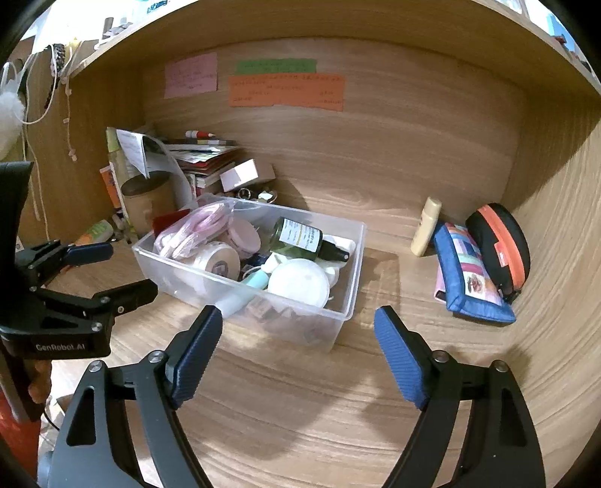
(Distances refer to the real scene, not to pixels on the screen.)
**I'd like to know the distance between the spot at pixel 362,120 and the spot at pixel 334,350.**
13.0 inches

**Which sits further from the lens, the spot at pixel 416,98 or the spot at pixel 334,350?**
the spot at pixel 416,98

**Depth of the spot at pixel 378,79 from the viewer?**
10.5 inches

